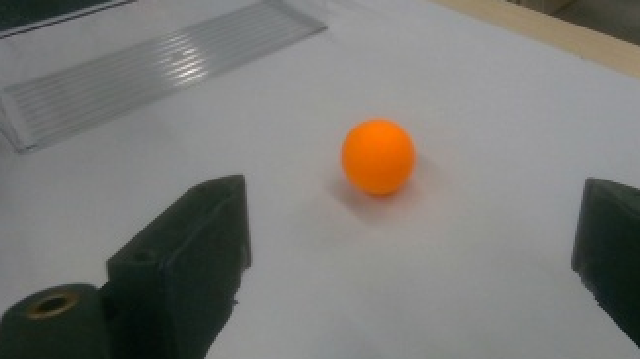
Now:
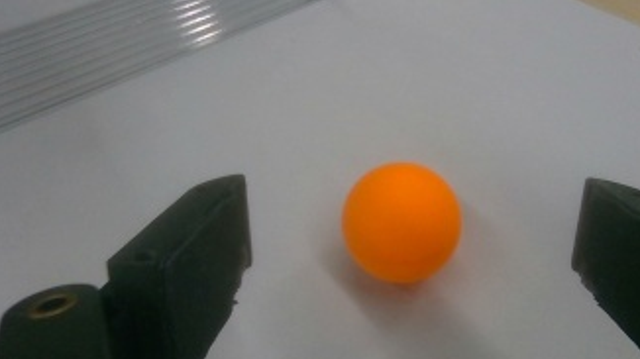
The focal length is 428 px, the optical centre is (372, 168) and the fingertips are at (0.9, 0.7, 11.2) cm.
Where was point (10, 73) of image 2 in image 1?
[91, 90]
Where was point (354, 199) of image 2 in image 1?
[348, 141]
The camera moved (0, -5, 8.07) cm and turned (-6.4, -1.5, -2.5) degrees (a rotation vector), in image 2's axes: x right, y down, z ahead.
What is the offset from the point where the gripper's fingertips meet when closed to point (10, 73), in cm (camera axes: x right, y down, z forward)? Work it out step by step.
Match in image 1: (91, 90)
Lens distortion: small
Without the rotation = (91, 90) rotated by (6.4, 1.5, 2.5) degrees = (104, 29)
Shift in x = 104 - 10 = 94 px
Pixels from centre = 104 - 372 = -268 px
Depth = (focal length * move right - pixels from centre * move ahead) / shift = (428 * 0 - (-268) * 8.07) / 94 = (0 - (-2162.76)) / 94 = 2162.76 / 94 = 23.0 cm
Right of the camera ≈ -19.6 cm
Down from the camera ≈ -5.2 cm
From the fingertips = (right, down, depth) - fingertips = (-19.6, -5.2, 23.0) - (0.9, 0.7, 11.2) = (-20.5, -5.9, 11.8) cm
Between the fingers? no
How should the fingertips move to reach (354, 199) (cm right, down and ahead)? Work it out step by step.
Match in image 1: (348, 141)
Lens distortion: small
Without the rotation = (348, 141) rotated by (6.4, 1.5, 2.5) degrees = (361, 92)
Shift in y = 92 - 199 = -107 px
Pixels from centre = 92 - 168 = -76 px
Depth = (focal length * move down - pixels from centre * move ahead) / shift = (428 * (-5) - (-76) * 8.07) / (-107) = (-2140 - (-613.32)) / (-107) = -1526.68 / (-107) = 14.3 cm
Right of the camera = (x - centre x) * depth / focal length = (354 - 372) * 14.3 / 428 = -0.6 cm
Down from the camera = (y - centre y) * depth / focal length = (199 - 168) * 14.3 / 428 = 1.0 cm
From the fingertips = (right, down, depth) - fingertips = (-0.6, 1.0, 14.3) - (0.9, 0.7, 11.2) = (-1.5, 0.3, 3.1) cm
Between the fingers? no
